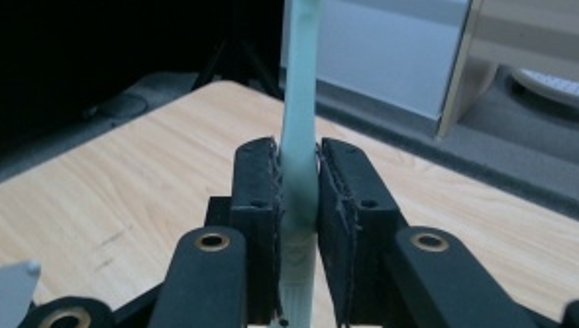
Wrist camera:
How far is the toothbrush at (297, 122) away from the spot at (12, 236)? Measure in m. 0.357
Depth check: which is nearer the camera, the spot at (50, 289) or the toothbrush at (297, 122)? toothbrush at (297, 122)
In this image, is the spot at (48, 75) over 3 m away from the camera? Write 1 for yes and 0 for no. 0
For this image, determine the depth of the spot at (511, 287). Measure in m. 0.339
